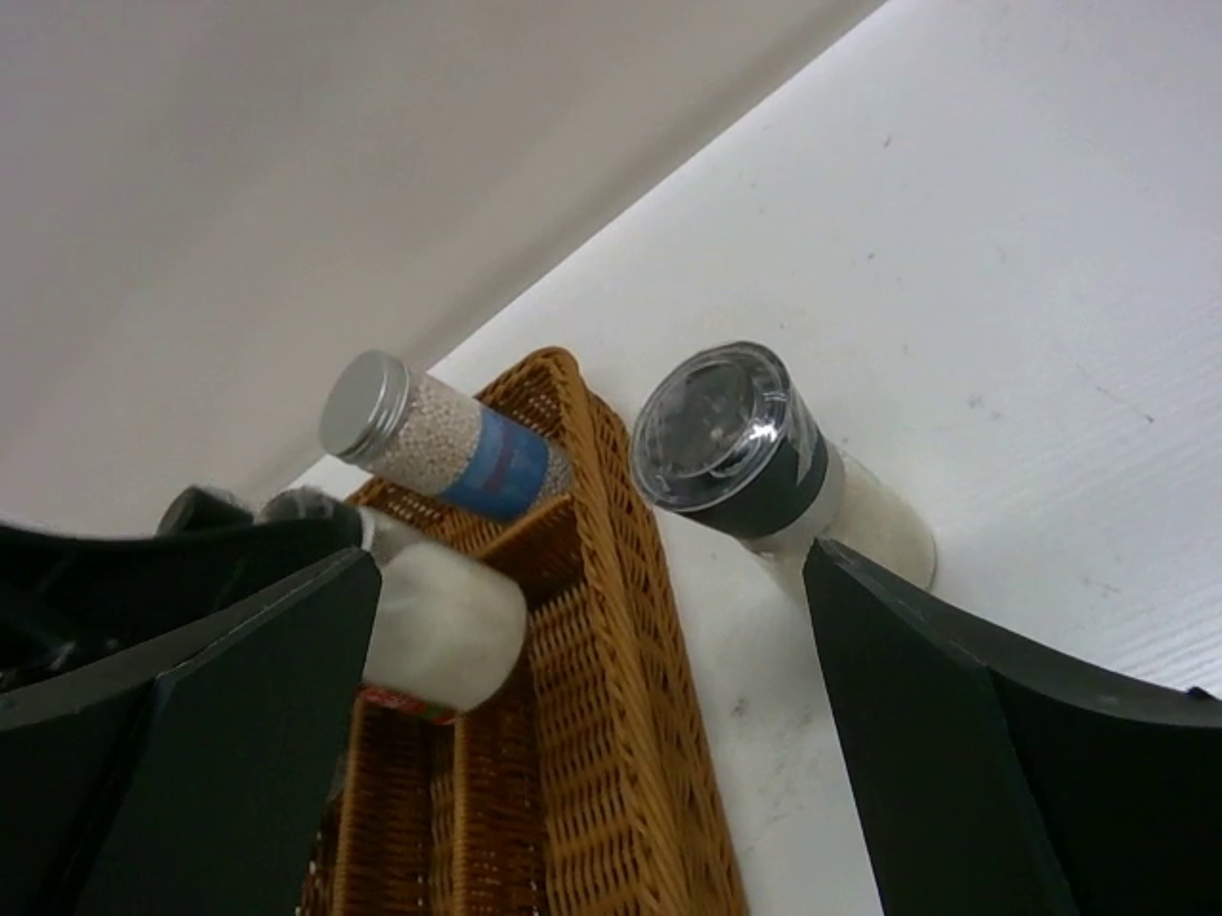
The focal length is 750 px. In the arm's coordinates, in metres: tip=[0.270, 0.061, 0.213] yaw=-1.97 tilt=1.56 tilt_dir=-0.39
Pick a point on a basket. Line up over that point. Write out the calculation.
Basket: pixel (566, 800)
Spot straight below the gripper: (954, 783)
Offset right in the image ≈ -0.178 m
Offset up in the image ≈ 0.024 m (measured parallel to the ground, though from here the point appears below the landing spot)
Image right, in the arm's axes = (cos(yaw), sin(yaw)) = (cos(-1.97), sin(-1.97)) = (-0.389, -0.921)
Image up, in the arm's axes = (-sin(yaw), cos(yaw)) = (0.921, -0.389)
Move = offset right × image right + offset up × image up = -0.178 × (-0.389, -0.921) + 0.024 × (0.921, -0.389) = (0.091, 0.155) m
New position = tip + move = (0.270, 0.061) + (0.091, 0.155) = (0.361, 0.216) m
Length of the move = √(0.091² + 0.155²) = 0.180 m
Lined up already (within 0.02 m)? 0.180 ≥ 0.02, so no
